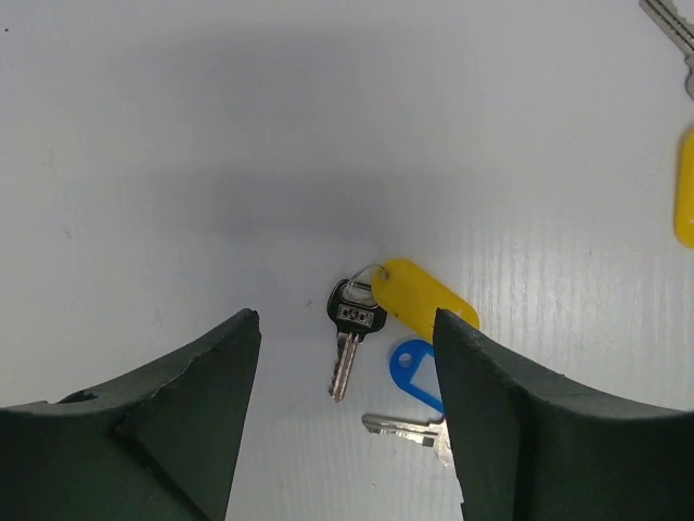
Query: What distance is the yellow tag @ (x=424, y=295) from the camera at?
Result: 6.6 inches.
Query: how far away is the yellow tag @ (x=424, y=295) from the black-headed silver key @ (x=349, y=327)
Result: About 1.3 inches apart.
Query: Tell me the distance from the viewpoint to the blue tag @ (x=411, y=369).
Result: Roughly 6.9 inches.
Query: Can you tell how far the black-headed silver key @ (x=349, y=327) is from the camera?
Result: Close to 7.0 inches.
Query: Depth estimate for pixel (x=315, y=188), please.
Result: Somewhere near 6.8 inches.
Query: What's the distance to pixel (x=614, y=351) from the camera position?
Result: About 6.7 inches from the camera.
Query: How much distance lies between pixel (x=599, y=288) and the blue tag @ (x=411, y=369), point to point?
Result: Close to 3.2 inches.
